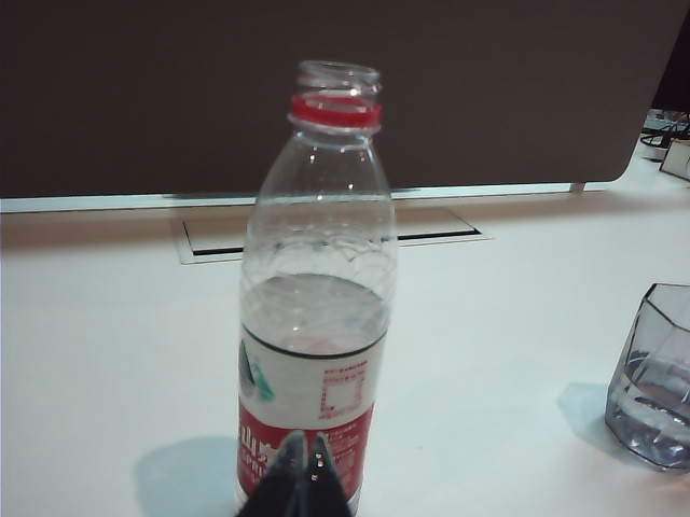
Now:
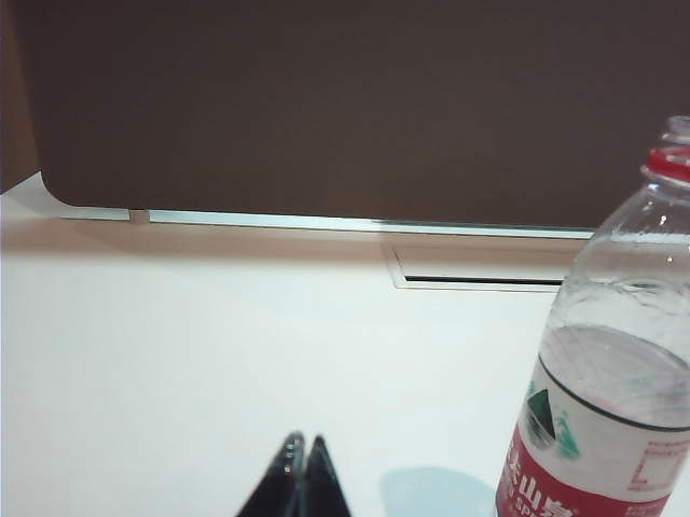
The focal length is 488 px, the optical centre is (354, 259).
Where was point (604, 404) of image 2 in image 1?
[282, 343]
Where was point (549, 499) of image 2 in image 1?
[261, 443]
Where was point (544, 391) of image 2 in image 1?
[242, 342]
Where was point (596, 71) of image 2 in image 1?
[363, 41]
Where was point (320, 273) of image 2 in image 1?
[93, 256]
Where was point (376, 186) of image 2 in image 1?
[158, 159]
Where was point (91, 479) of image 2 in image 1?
out of view
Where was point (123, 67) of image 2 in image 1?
out of view
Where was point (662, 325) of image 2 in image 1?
[317, 262]
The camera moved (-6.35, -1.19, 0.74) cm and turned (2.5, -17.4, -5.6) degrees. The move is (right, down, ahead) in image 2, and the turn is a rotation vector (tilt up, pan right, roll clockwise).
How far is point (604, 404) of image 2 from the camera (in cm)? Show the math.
Match in image 1: (282, 343)
Lens distortion: small
Without the rotation = (282, 343) rotated by (-2.5, 17.4, 5.6) degrees = (422, 365)
Disparity in x = 422 - 604 = -182 px
Pixels from centre = 422 - 354 = 68 px
Depth = (focal length * move right - pixels from centre * move ahead) / disparity = (488 * (-6.35) - 68 * 0.74) / (-182) = (-3098.8 - 50.32) / (-182) = -3149.12 / (-182) = 17.3 cm
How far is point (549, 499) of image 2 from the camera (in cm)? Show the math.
Match in image 1: (261, 443)
Lens distortion: small
Without the rotation = (261, 443) rotated by (-2.5, 17.4, 5.6) degrees = (391, 462)
Disparity in x = 391 - 549 = -158 px
Pixels from centre = 391 - 354 = 37 px
Depth = (focal length * move right - pixels from centre * move ahead) / disparity = (488 * (-6.35) - 37 * 0.74) / (-158) = (-3098.8 - 27.38) / (-158) = -3126.18 / (-158) = 19.8 cm
